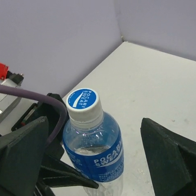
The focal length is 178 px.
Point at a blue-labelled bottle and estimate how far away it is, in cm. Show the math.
Position in the image: (97, 153)
Edge pixels: (64, 147), (121, 139)
Span in the image = √((121 - 64)² + (147 - 139)²) = 58 px
Physical span ≈ 6.2 cm
Distance from the camera = focal length · physical span / span in the image = 178 · 6.2 / 58 = 19.0 cm
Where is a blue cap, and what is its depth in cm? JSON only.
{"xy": [83, 102], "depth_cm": 15.5}
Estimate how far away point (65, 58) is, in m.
0.750
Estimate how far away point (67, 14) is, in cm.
67.3
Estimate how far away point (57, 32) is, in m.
0.678
